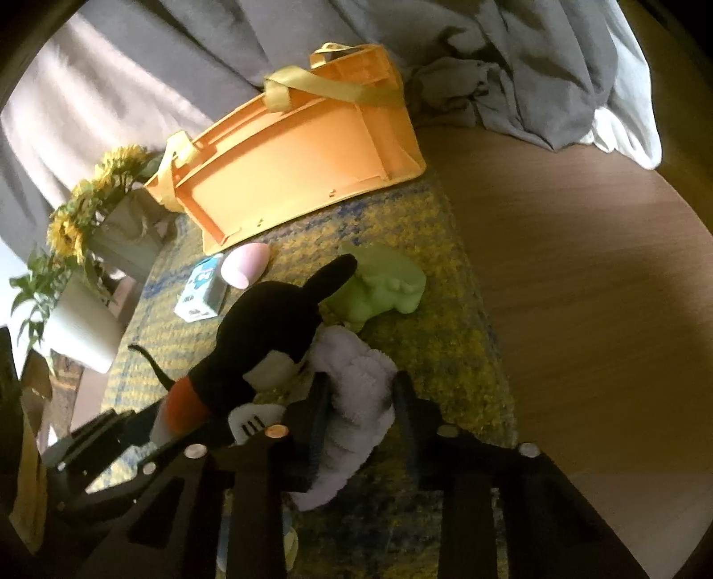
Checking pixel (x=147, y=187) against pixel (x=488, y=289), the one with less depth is pixel (x=488, y=289).
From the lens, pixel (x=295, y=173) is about 25cm away.
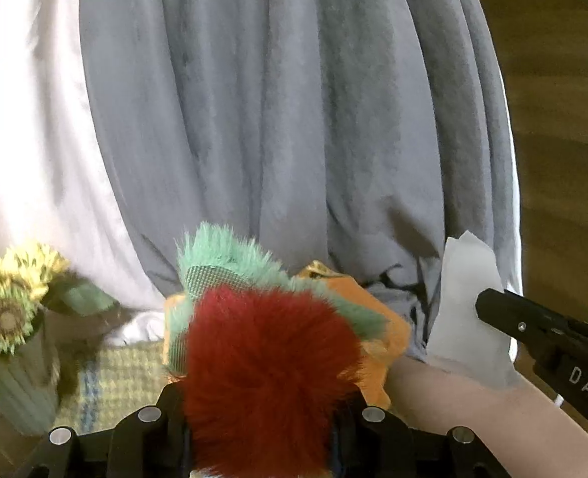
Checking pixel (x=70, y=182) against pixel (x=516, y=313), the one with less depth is pixel (x=516, y=313).
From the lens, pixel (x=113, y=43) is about 31cm away.
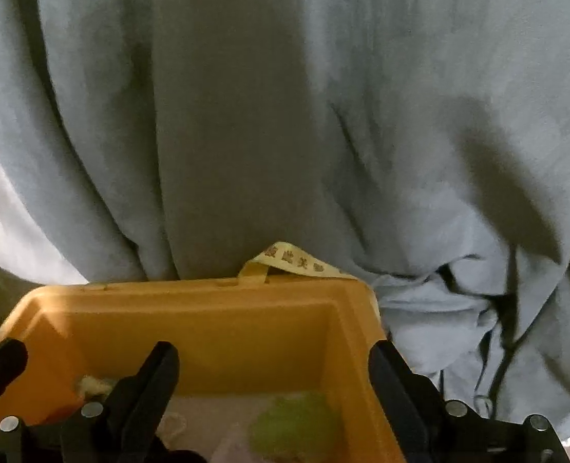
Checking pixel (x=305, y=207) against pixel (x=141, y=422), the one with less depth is pixel (x=141, y=422).
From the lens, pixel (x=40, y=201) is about 21cm away.
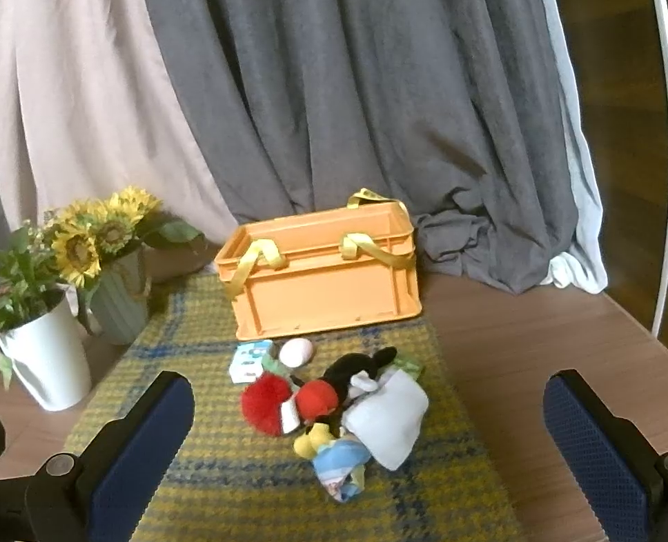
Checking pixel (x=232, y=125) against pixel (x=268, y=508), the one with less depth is pixel (x=268, y=508).
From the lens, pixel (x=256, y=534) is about 33cm away.
